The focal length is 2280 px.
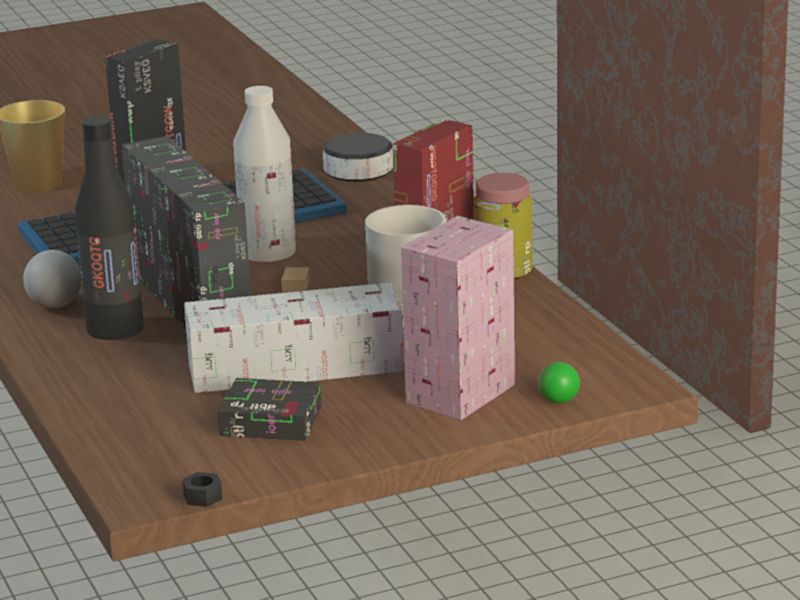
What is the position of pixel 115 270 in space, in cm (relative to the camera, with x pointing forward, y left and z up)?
(233.7, 29.1, 3.0)

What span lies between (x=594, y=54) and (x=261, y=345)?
1989mm

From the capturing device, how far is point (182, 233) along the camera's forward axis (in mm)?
2330

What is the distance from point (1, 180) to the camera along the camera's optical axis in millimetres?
2797

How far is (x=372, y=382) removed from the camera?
2.260m

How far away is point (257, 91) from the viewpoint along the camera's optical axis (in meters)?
2.490

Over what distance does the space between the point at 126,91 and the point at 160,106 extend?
0.059 meters

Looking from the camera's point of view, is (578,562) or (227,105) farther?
(578,562)

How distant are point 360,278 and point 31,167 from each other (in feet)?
1.597

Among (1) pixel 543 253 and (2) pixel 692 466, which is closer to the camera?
(2) pixel 692 466

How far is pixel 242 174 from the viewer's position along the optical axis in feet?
8.232

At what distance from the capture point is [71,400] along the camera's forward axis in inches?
88.35

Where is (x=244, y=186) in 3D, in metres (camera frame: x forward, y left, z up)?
(2.514, 0.171, 0.125)

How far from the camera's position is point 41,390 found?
2.266 meters

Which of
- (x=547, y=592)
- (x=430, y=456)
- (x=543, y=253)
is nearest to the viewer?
(x=430, y=456)

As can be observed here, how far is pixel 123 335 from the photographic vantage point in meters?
2.369

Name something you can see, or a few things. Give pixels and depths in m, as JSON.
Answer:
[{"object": "box", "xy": [145, 95], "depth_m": 2.703}, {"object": "bottle", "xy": [107, 240], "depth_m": 2.322}]

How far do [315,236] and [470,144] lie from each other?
0.798ft
